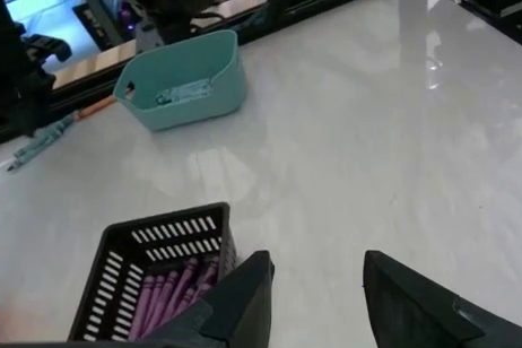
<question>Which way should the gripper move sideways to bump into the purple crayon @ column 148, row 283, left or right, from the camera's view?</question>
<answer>Left.</answer>
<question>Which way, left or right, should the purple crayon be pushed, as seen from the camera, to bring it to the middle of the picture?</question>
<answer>Right.</answer>
